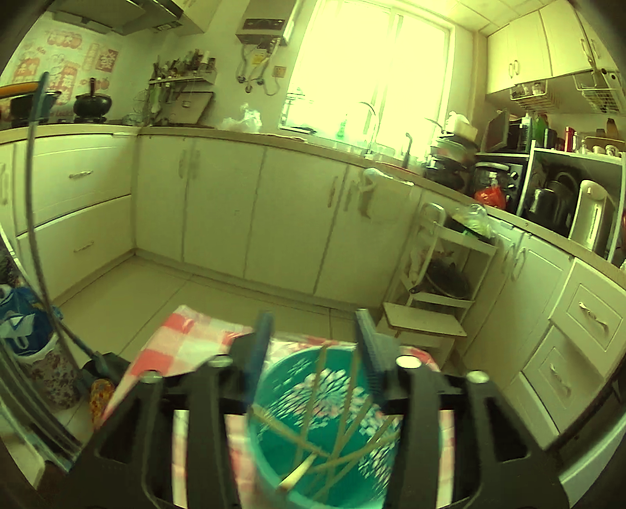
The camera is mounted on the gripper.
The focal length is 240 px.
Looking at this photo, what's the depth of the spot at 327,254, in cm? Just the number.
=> 115.2
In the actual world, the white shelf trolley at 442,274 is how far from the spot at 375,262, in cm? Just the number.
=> 33.9
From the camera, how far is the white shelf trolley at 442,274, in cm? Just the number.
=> 101.5
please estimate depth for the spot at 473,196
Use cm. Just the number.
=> 126.3
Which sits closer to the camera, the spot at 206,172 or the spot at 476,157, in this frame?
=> spot at 206,172
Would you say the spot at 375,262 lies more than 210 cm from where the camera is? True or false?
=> False
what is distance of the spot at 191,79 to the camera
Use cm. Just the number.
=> 115.5
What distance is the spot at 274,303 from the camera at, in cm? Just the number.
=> 121.8
